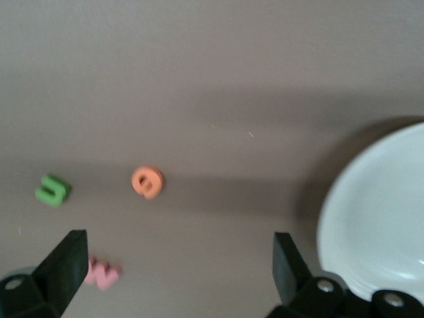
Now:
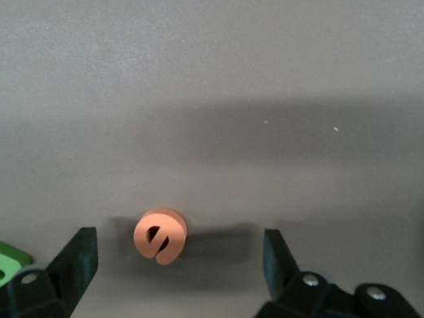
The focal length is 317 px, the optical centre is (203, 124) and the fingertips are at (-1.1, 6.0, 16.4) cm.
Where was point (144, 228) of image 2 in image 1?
[137, 176]
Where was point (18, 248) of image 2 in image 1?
[62, 179]
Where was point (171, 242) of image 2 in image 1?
[153, 186]
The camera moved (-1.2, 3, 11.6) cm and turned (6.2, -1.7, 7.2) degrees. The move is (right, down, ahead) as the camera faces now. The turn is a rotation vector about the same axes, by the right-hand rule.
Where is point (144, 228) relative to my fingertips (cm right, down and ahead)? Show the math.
Match in image 1: (137, 176)
Lens distortion: small, but the point shifts too little to triangulate reliably
Estimated depth ≈ 15.7 cm
Right of the camera = (x − centre x) × depth ÷ focal length = (144 − 203) × 15.7 ÷ 317 = -2.9 cm
Down from the camera = (y − centre y) × depth ÷ focal length = (228 − 124) × 15.7 ÷ 317 = 5.2 cm
Offset = (right, down, depth) − fingertips = (-2.9, 5.2, 15.7) − (-1.1, 6.0, 16.4) = (-1.8, -0.8, -0.7) cm
Would closing now pinch that exact spot? yes
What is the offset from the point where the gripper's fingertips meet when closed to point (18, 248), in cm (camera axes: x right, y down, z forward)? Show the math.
Match in image 1: (62, 179)
Lens distortion: small
With the camera's turn undone = (62, 179) rotated by (-6.2, 1.7, -7.2) degrees = (80, 231)
Parallax in x = 80 − 18 = 62 px
Pixels from centre = 80 − 203 = -123 px
Depth = (focal length × move right − pixels from centre × move ahead) ÷ parallax = (317 × (-1.2) − (-123) × 11.6) ÷ 62 = (-380.4 − (-1426.8)) ÷ 62 = 1046.4 ÷ 62 = 16.9 cm
Right of the camera ≈ -10.0 cm
Down from the camera ≈ 6.7 cm
Offset = (right, down, depth) − fingertips = (-10.0, 6.7, 16.9) − (-1.1, 6.0, 16.4) = (-8.9, 0.7, 0.5) cm
Would closing now pinch that exact spot? no
